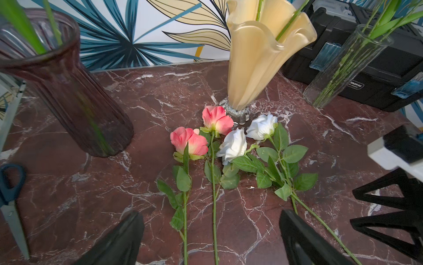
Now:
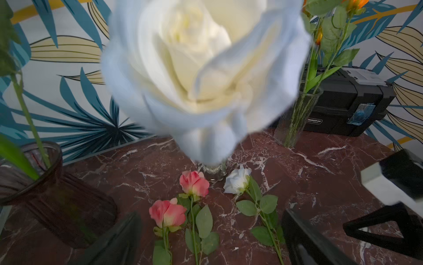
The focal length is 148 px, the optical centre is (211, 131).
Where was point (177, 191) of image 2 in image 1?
[196, 125]
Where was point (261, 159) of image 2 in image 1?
[286, 113]
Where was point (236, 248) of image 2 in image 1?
[251, 187]
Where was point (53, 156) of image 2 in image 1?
[67, 35]
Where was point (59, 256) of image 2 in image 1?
[75, 160]
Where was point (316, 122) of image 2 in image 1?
[356, 86]
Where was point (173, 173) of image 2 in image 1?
[191, 107]
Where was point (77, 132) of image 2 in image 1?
[87, 36]
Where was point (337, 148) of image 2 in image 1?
[367, 119]
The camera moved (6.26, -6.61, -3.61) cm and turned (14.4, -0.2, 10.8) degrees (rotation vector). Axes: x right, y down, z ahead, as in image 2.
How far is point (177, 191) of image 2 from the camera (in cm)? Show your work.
In image 1: (196, 125)
Lens distortion: small, but non-square pixels can throw off triangulation
Estimated depth ≈ 41.3 cm
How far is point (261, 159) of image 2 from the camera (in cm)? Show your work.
In image 1: (286, 113)
Lens distortion: small
With the camera's turn undone = (286, 113) rotated by (-14.4, 0.2, -10.8) degrees = (285, 136)
Disparity in x = 285 - 261 = 24 px
Pixels from centre = 285 - 211 = 74 px
Depth = (focal length * move right - pixels from centre * move ahead) / disparity = (148 * 6.26 - 74 * (-3.61)) / 24 = (926.48 - (-267.14)) / 24 = 1193.62 / 24 = 49.7 cm
